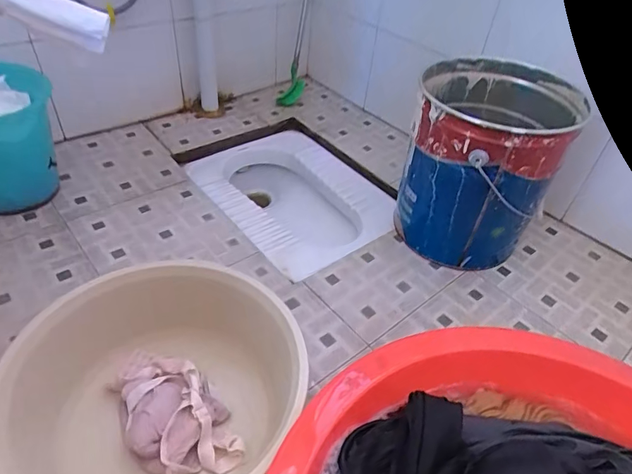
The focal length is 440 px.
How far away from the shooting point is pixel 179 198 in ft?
3.246

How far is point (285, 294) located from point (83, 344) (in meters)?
0.342

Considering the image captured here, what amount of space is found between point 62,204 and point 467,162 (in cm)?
85.3

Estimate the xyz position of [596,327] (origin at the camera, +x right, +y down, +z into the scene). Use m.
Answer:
(0.516, 0.167, 0.802)

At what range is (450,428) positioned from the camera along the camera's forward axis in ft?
1.585

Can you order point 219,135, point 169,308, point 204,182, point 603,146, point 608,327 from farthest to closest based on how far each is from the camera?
point 219,135 → point 204,182 → point 603,146 → point 608,327 → point 169,308

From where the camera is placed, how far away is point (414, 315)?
81.1 cm

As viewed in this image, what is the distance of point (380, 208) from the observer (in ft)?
3.457

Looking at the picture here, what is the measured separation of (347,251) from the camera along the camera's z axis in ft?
3.187

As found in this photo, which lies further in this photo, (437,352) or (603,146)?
(603,146)

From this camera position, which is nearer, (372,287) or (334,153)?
(372,287)

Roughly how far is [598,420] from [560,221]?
542 mm

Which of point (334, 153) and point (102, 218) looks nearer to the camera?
point (102, 218)

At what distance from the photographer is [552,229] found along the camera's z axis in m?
0.994

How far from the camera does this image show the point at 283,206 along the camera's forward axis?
1119 millimetres

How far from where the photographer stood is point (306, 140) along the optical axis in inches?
49.27

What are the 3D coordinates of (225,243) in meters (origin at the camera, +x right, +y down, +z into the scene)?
(-0.190, 0.014, 0.911)

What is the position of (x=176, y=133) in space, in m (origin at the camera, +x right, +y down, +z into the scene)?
(-0.388, -0.288, 1.213)

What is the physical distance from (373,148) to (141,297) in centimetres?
77.1

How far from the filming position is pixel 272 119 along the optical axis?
4.312 ft

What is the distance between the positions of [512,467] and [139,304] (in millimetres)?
540

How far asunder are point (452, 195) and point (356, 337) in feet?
0.998

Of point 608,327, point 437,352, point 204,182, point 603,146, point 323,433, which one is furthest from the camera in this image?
point 204,182
